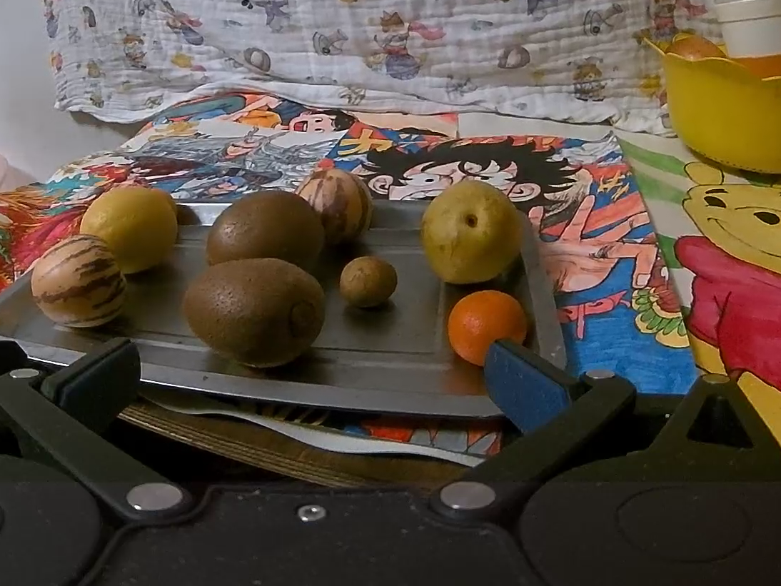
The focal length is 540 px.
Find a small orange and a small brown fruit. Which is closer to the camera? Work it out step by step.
Small orange: pixel (485, 324), depth ~ 21.0 cm
Small brown fruit: pixel (368, 281), depth ~ 26.4 cm
Compare the depths: 21.0 < 26.4
Closer: small orange
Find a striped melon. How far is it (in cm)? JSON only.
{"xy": [78, 283], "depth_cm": 24.8}
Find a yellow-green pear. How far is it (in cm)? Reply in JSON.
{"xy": [471, 231], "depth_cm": 25.0}
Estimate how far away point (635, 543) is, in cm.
4.1
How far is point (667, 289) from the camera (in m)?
0.213
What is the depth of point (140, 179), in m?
0.471
